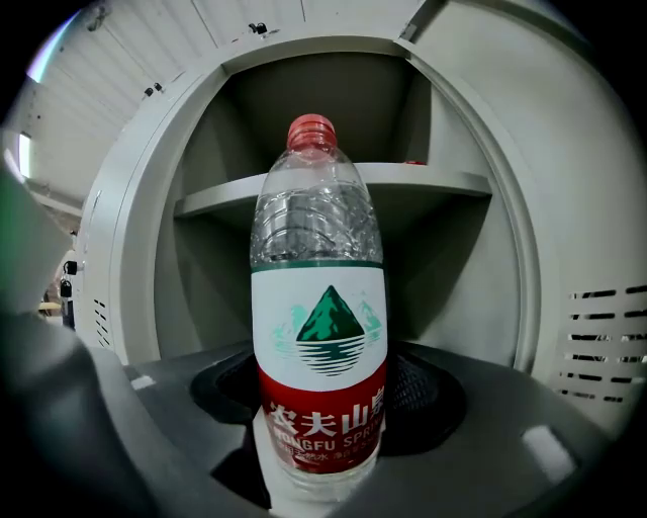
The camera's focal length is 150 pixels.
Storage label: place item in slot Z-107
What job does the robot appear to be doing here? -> It seems to be handling a water bottle in front of an open compartment, perhaps to place it on or take it from the shelf.
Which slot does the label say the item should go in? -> Slot Z-107
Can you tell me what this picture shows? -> A clear plastic Nongfu Spring water bottle with a red cap stands upright close to the camera, in front of a pale rounded cabinet with an open compartment and a shelf.
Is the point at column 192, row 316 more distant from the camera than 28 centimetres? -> no
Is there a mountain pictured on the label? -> Yes, a green one.
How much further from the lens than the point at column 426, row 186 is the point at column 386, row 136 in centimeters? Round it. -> 17 centimetres
